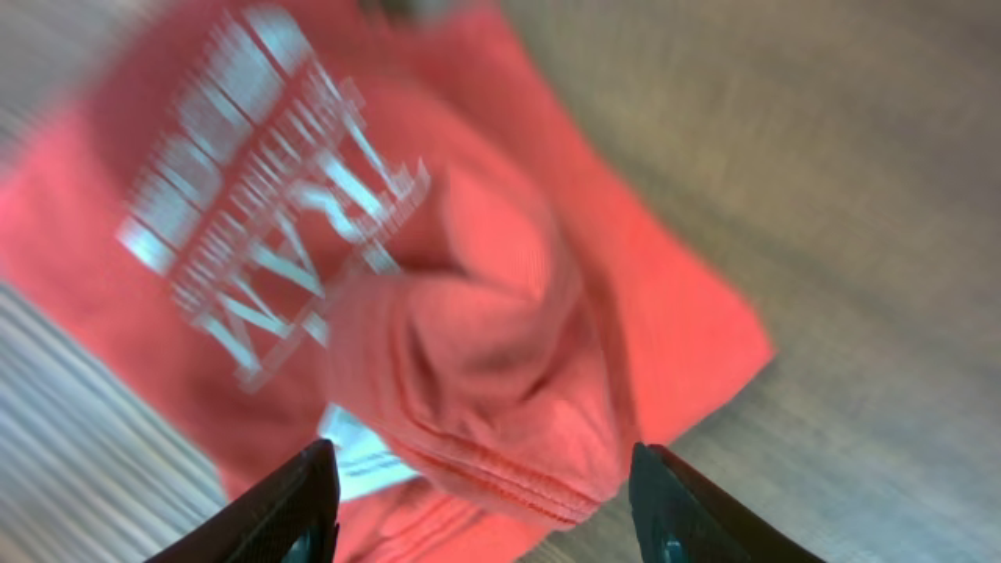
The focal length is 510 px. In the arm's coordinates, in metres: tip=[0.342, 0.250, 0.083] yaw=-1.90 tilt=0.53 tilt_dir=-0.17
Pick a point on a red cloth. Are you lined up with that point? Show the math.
Red cloth: pixel (329, 296)
Spot straight below the gripper: (513, 416)
Gap right in the image ≈ -0.061 m
Gap up in the image ≈ 0.036 m
Image right, in the arm's axes = (cos(yaw), sin(yaw)) = (cos(-1.90), sin(-1.90)) = (-0.323, -0.946)
Image up, in the arm's axes = (-sin(yaw), cos(yaw)) = (0.946, -0.323)
Move = gap right * image right + gap up * image up = -0.061 * (-0.323, -0.946) + 0.036 * (0.946, -0.323) = (0.054, 0.046) m
Target = tip + move = (0.342, 0.250) + (0.054, 0.046) = (0.396, 0.296) m
Length of the move = sqrt(0.054^2 + 0.046^2) = 0.071 m
Lined up (within 0.02 m)? 0.071 >= 0.02, so no
